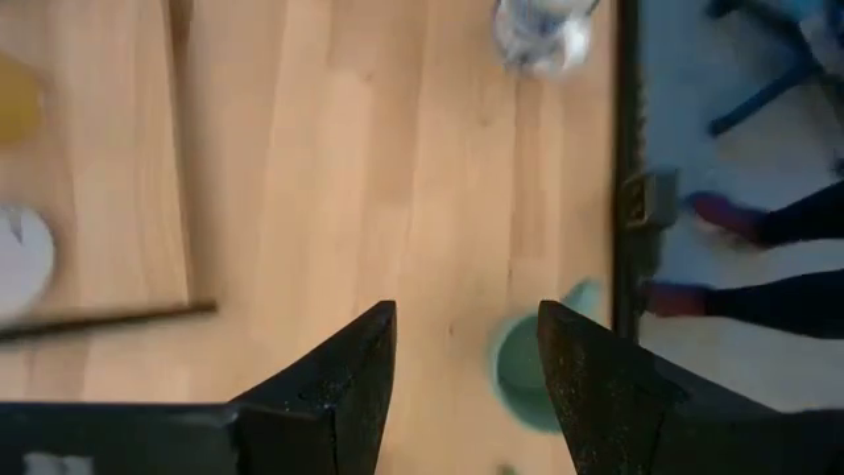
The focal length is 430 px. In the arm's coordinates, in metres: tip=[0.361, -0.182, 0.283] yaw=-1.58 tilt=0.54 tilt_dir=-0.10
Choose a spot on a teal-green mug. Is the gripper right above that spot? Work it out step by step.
Teal-green mug: at (517, 376)
Going straight down, the gripper lands at: (422, 323)
Error right in the picture ≈ 0.085 m
Error up in the picture ≈ -0.049 m
Picture right, in the arm's axes = (cos(yaw), sin(yaw)) = (cos(-1.58), sin(-1.58)) = (-0.009, -1.000)
Picture up, in the arm's axes = (-sin(yaw), cos(yaw)) = (1.000, -0.009)
Move = error right × picture right + error up × picture up = 0.085 × (-0.009, -1.000) + (-0.049) × (1.000, -0.009) = (-0.050, -0.085) m
Target = tip + move = (0.361, -0.182) + (-0.050, -0.085) = (0.311, -0.267) m
Length of the move = √((-0.050)² + (-0.085)²) = 0.099 m
Lined up (within 0.02 m)? 0.099 ≥ 0.02, so no
